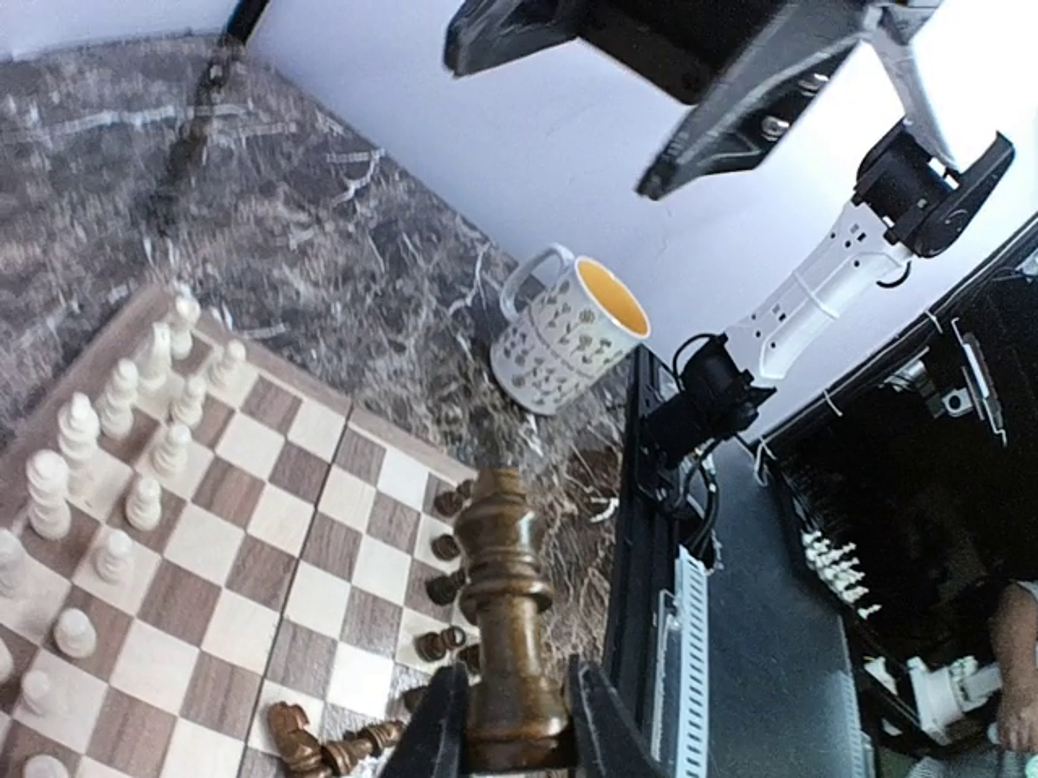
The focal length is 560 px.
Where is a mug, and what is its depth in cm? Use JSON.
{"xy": [586, 323], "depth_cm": 42.3}
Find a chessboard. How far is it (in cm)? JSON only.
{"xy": [276, 584], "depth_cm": 22.6}
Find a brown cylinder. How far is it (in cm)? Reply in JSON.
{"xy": [516, 709], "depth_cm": 7.1}
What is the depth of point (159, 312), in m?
0.265
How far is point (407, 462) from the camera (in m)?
0.326
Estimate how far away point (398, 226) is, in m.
0.538
